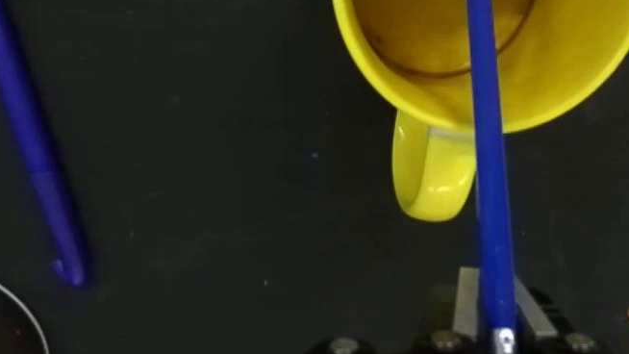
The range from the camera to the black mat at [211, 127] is 0.27 metres.
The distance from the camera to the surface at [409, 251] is 0.29 metres.
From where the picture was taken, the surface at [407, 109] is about 0.17 metres away.
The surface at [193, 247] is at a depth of 0.29 metres.
